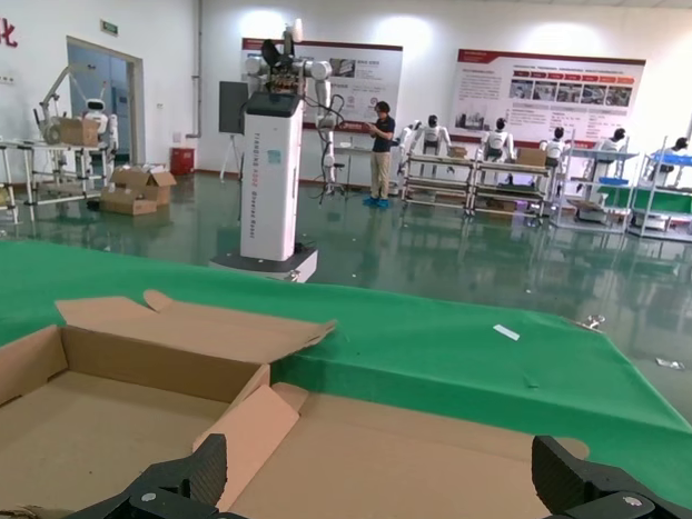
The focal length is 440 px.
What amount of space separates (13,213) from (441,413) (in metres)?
4.845

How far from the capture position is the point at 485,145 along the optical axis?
590.3cm

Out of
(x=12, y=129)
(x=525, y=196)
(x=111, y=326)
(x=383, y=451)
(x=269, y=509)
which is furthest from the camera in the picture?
(x=525, y=196)

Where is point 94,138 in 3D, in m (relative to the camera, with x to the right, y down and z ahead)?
(-2.771, -1.334, 4.767)

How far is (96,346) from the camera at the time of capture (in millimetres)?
480

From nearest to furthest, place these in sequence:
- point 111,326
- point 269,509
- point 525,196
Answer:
point 269,509
point 111,326
point 525,196

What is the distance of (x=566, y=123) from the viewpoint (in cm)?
611.6

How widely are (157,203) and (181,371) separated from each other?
504.7 centimetres

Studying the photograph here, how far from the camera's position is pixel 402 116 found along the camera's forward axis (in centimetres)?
639.7

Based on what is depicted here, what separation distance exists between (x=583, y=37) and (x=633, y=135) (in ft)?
4.906

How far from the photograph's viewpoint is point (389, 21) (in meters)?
6.161

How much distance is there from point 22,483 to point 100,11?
258.65 inches

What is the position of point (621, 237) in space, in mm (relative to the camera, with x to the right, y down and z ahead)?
(3395, -274, 5332)

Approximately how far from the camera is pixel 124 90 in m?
5.998

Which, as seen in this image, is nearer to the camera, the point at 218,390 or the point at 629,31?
the point at 218,390

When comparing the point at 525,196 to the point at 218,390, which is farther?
the point at 525,196

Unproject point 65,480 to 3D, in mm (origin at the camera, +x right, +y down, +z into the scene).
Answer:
(-220, 173, 335)

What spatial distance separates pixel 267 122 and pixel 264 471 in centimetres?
225.1

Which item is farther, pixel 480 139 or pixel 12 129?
pixel 480 139

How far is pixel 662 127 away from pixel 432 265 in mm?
4527

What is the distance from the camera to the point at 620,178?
5.545m

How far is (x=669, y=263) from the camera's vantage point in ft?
14.409

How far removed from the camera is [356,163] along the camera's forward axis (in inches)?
254.13
